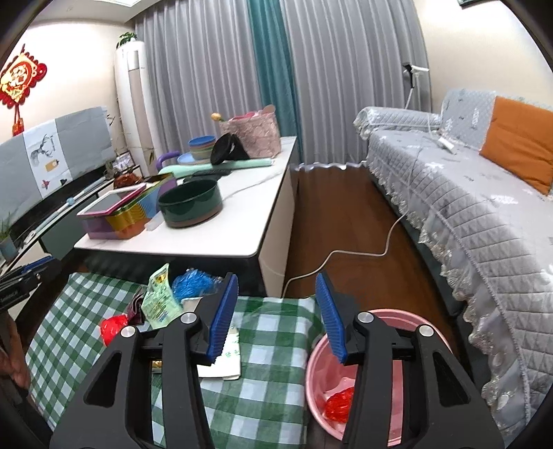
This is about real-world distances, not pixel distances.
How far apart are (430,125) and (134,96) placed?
8.405 feet

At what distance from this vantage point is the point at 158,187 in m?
0.479

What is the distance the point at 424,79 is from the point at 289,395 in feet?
8.038

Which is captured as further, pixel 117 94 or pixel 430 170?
pixel 117 94

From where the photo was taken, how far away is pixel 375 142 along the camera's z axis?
1202mm

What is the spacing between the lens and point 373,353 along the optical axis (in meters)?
0.054

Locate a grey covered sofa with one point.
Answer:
[467,207]

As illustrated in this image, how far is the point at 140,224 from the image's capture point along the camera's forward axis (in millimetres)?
418

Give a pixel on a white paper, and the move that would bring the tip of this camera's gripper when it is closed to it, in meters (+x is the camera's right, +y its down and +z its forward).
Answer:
(228, 359), offset (-0.069, 0.153, 0.126)

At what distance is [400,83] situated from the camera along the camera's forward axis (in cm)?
144.4

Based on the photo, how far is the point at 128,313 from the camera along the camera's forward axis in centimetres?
31.6

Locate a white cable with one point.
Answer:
(361, 254)

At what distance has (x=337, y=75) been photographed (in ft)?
5.076

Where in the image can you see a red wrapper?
(340, 408)

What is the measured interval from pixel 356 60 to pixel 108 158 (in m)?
2.405

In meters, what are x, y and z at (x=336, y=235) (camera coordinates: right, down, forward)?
(0.293, 0.040, 1.014)

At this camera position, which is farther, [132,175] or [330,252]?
[330,252]

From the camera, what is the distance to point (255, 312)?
13.00 inches

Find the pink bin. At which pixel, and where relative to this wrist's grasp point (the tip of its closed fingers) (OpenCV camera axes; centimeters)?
(320, 363), offset (7.3, 19.3, 16.9)

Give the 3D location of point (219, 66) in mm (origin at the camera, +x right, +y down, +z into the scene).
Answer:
(-557, -1574, 1597)

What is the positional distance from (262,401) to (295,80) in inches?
83.90

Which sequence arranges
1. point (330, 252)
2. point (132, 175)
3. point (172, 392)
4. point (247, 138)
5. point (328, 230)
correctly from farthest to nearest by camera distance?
point (328, 230) → point (330, 252) → point (247, 138) → point (132, 175) → point (172, 392)
